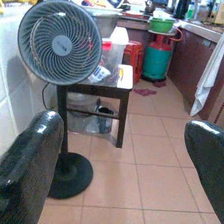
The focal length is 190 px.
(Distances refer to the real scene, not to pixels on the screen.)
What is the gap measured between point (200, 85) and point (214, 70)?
0.138 m

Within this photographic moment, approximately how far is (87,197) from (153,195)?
1.036ft

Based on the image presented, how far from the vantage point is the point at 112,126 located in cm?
132.1

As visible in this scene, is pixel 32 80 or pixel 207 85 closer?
pixel 32 80

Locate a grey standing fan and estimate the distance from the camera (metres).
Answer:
[59, 42], 0.572 metres

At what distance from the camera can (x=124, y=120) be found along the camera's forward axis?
1.070 m

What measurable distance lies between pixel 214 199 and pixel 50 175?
0.229 ft

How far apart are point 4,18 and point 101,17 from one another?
394mm

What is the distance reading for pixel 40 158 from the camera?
69 mm

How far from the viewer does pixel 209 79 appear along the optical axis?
1.354m

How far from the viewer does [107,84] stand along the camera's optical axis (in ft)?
3.157

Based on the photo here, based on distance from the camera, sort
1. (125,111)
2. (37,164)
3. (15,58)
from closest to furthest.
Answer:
(37,164), (15,58), (125,111)

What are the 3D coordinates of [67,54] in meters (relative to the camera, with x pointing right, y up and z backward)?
(-0.139, 0.179, -0.589)

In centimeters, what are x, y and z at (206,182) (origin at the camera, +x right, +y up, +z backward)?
(4.1, -3.1, -8.2)

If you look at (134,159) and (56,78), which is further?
(134,159)

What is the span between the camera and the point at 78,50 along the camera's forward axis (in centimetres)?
59.6

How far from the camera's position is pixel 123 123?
3.540 ft

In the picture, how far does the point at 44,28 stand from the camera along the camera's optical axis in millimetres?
566
